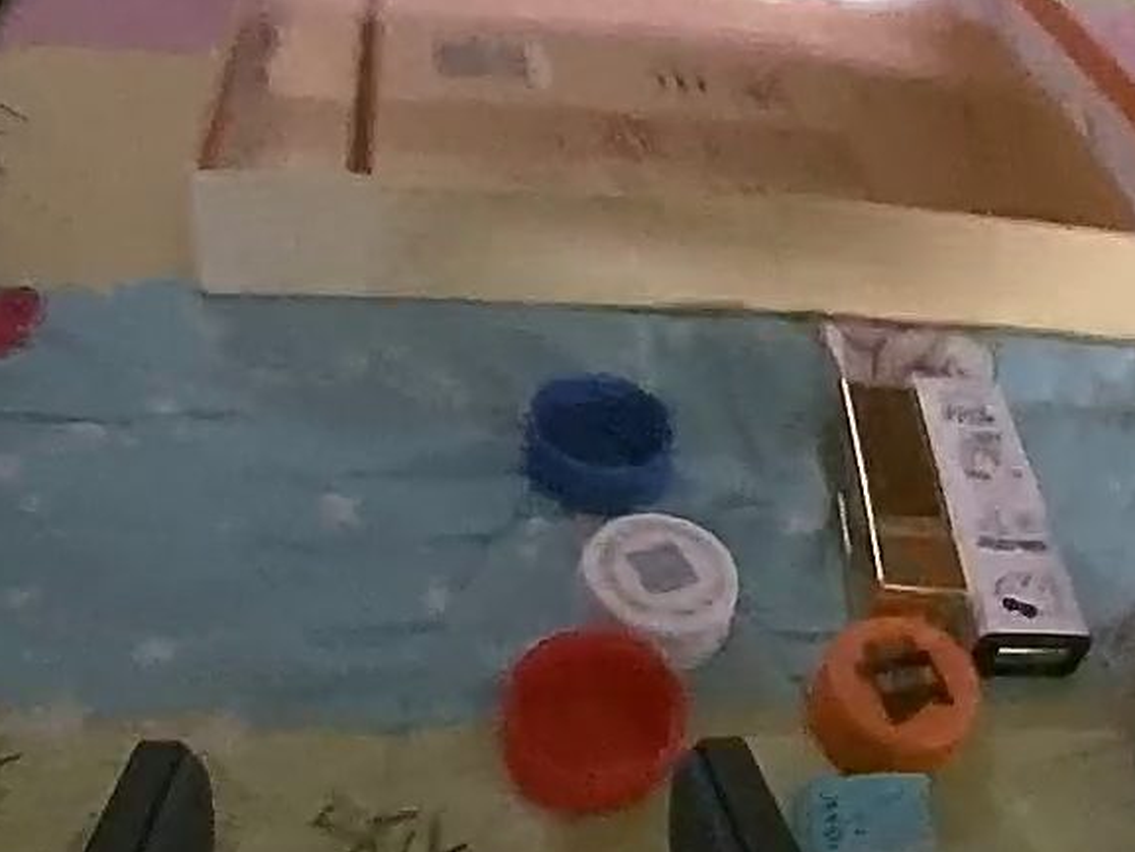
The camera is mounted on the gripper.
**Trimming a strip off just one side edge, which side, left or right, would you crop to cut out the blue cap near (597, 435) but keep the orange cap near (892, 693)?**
left

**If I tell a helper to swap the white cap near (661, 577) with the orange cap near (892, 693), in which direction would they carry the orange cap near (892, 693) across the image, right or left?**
left

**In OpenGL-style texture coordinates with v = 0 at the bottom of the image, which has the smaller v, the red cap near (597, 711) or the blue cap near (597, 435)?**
the red cap

